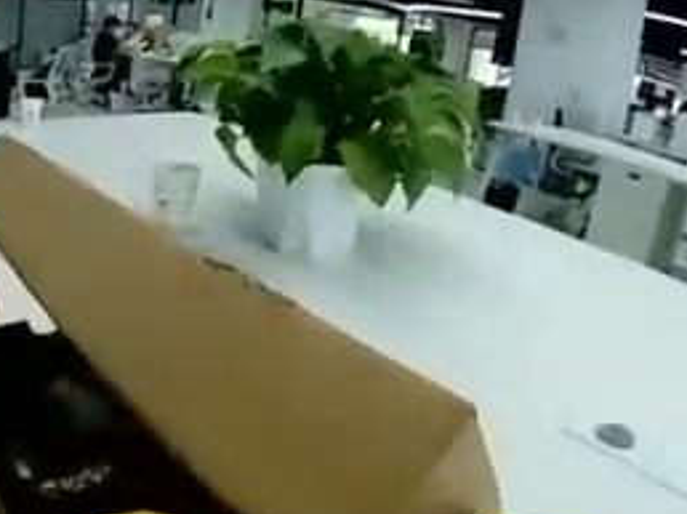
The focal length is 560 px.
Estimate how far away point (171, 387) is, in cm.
12.7
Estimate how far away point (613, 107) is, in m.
4.729
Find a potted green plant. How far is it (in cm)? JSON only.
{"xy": [347, 123], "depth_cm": 63.6}
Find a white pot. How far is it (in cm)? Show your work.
Location: (307, 217)
Edges: (260, 210), (364, 214)
Size in pixels = sqrt((364 - 260)**2 + (214 - 210)**2) = 104 px
True size ~ 13.7 cm
Depth = focal length * true size / size in pixels = 560 * 13.7 / 104 = 73.8 cm
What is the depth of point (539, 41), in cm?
479.5
